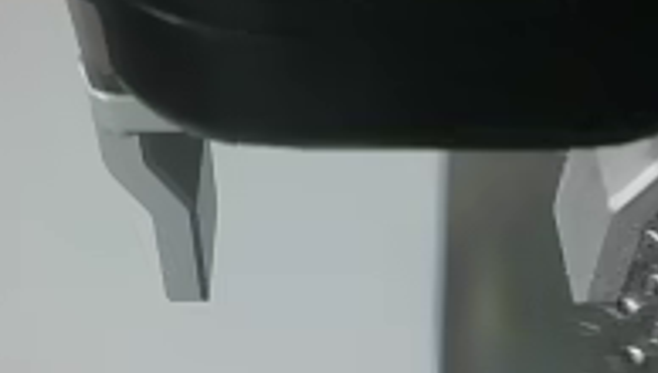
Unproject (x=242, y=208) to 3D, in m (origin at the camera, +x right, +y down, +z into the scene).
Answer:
(-0.034, 0.009, 0.407)

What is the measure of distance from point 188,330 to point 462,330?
0.096 metres

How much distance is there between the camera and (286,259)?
386mm

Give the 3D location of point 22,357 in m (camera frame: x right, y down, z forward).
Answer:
(-0.107, 0.060, 0.357)

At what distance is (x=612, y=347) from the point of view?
34.3 cm

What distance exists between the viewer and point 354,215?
404 mm

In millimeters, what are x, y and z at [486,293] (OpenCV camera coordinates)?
(55, 37, 359)

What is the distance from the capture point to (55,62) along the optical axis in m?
0.467

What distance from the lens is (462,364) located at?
1.117 ft

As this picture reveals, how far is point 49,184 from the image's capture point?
0.417 metres

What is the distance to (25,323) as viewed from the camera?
1.204 feet

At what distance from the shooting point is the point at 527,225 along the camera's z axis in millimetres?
379

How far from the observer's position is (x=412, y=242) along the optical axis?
39.3 centimetres

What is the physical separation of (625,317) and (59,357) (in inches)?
7.69
